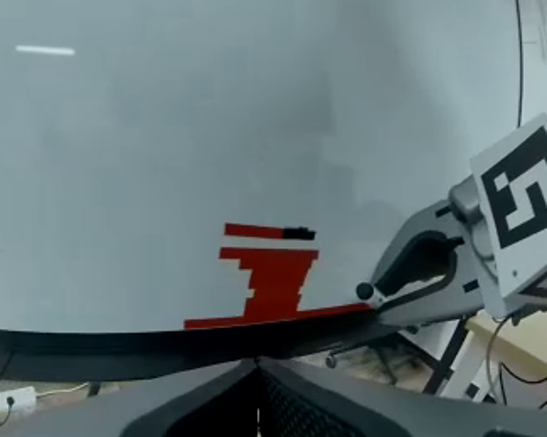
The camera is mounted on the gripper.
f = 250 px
Query: Which sits further from the lens, the spot at <414, 385> or the whiteboard seen at <123, 56>?
Result: The spot at <414, 385>.
Query: Which sits further from the lens, the spot at <216, 222> or the spot at <318, 182>?
Result: The spot at <318, 182>.
Query: Which sits further from the lens, the spot at <14, 288> or the spot at <359, 323>?
Result: The spot at <359, 323>.
Query: For this image, determine the depth of the spot at <127, 31>. Give it in cm.
Result: 13.4 cm.
Query: Distance from the whiteboard seen at <123, 56> to the spot at <414, 385> (cm)?
Result: 168.5 cm.
Query: distance camera the spot at <145, 74>
Give it in cm.
Result: 14.8 cm.
Query: What distance is there between the spot at <127, 31> and the spot at <216, 222> (cm)?
Result: 15.5 cm.
